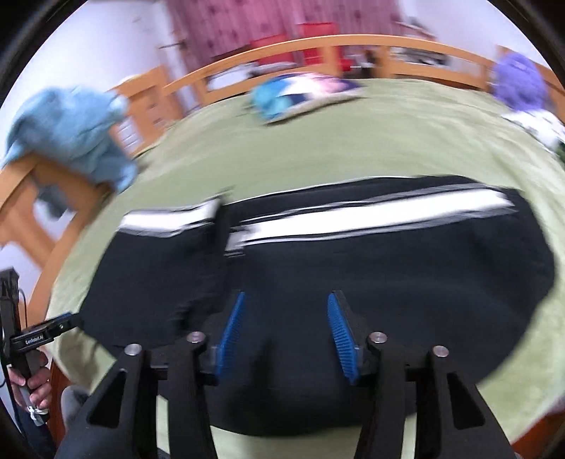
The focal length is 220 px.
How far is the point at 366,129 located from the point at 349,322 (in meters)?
0.464

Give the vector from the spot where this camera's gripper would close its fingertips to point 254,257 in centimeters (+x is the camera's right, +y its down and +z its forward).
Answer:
(-3.5, -1.8, 10.5)

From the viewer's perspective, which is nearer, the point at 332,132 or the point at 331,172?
the point at 331,172

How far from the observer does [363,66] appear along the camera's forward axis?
1.259 metres

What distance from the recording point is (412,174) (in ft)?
0.954

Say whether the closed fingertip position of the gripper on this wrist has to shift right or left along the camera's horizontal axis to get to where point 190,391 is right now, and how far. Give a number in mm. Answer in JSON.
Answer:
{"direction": "left", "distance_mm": 30}

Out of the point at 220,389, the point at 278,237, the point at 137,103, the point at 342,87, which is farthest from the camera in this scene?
the point at 137,103

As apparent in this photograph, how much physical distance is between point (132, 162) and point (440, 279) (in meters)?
0.868

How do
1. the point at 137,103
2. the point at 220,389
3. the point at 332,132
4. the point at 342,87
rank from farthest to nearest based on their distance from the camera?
the point at 137,103 → the point at 342,87 → the point at 332,132 → the point at 220,389

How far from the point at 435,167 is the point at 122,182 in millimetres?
846

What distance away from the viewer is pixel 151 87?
0.763 m

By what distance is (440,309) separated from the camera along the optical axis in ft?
0.487

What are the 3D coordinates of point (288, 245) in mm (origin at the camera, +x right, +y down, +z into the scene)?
(3, 5, 236)

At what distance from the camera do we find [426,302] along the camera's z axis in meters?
0.158

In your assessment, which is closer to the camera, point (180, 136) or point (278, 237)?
point (278, 237)

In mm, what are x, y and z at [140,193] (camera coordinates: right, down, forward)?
(-402, -130, 492)

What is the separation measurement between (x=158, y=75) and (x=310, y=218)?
4.003 ft

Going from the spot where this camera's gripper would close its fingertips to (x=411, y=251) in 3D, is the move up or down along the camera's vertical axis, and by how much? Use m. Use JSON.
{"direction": "up", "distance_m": 0.026}

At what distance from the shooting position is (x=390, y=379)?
0.177ft

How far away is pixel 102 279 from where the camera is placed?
27.7 cm

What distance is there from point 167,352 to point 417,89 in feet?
3.429

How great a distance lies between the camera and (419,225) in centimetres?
21.2

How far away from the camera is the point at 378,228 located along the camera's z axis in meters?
0.224

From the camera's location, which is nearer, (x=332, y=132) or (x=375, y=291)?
(x=375, y=291)

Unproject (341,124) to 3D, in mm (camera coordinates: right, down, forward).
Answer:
(134, -281, 461)

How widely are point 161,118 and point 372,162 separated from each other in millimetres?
1145

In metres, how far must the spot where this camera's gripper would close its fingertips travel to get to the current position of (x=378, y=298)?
0.093
